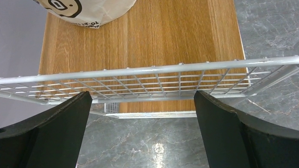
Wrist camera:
- How far is the wooden board located at <173, 21> from the end effector fingertips? Reply in plain English.
- About 74 millimeters straight-line.
